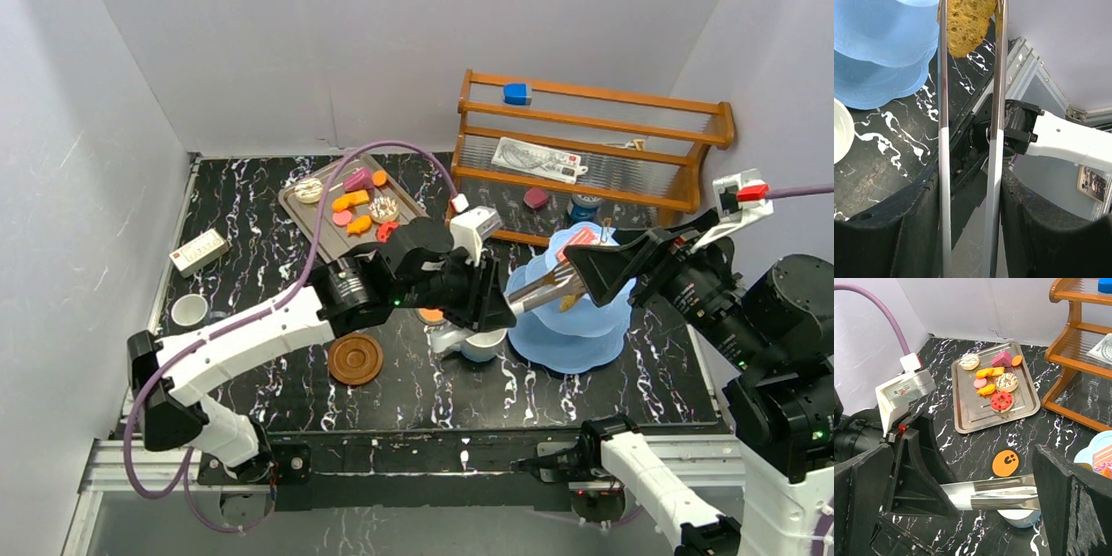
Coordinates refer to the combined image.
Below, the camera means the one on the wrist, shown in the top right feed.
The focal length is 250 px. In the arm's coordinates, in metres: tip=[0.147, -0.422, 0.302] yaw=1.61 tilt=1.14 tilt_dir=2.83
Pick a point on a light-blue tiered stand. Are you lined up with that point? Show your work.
Light-blue tiered stand: at (848, 87)
Where the gripper would land if lowered vertically: (857, 175)
Offset right in the image ≈ -0.024 m
Offset up in the image ≈ 0.129 m
Image right, in the arm's axes = (cos(yaw), sin(yaw)) = (cos(1.61), sin(1.61)) = (-0.039, 0.999)
Image up, in the arm's axes = (-sin(yaw), cos(yaw)) = (-0.999, -0.039)
Move = offset right · image right + offset up · image up = -0.024 · (-0.039, 0.999) + 0.129 · (-0.999, -0.039) = (-0.128, -0.029) m
Goal = tip + move = (0.147, -0.422) + (-0.128, -0.029) = (0.019, -0.451) m
Length of the move = √((-0.128)² + (-0.029)²) = 0.131 m
Lined up (within 0.02 m)? 0.131 ≥ 0.02, so no
